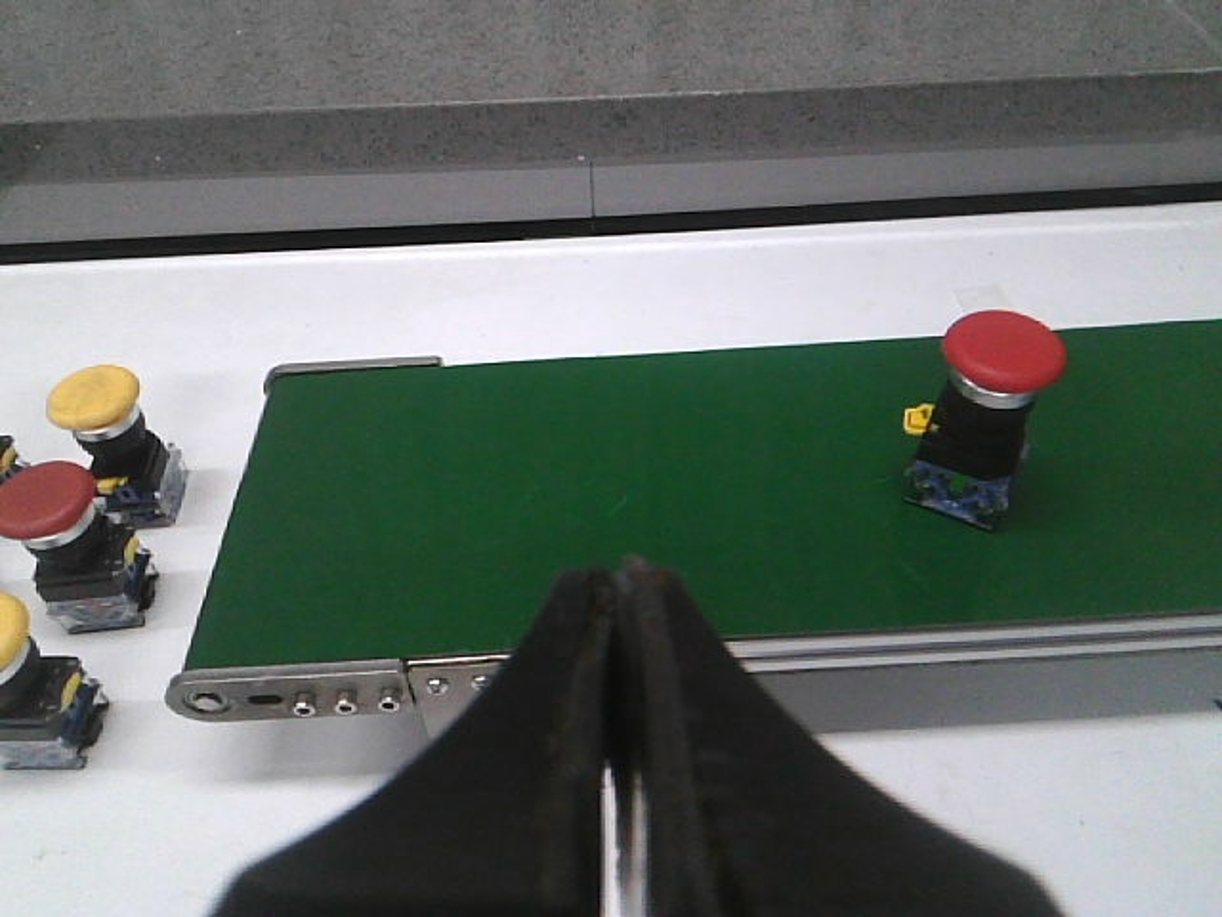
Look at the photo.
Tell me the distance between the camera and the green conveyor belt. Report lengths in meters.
0.367 metres
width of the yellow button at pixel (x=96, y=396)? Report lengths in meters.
0.036 metres
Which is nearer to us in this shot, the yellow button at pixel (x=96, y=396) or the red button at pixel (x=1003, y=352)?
the red button
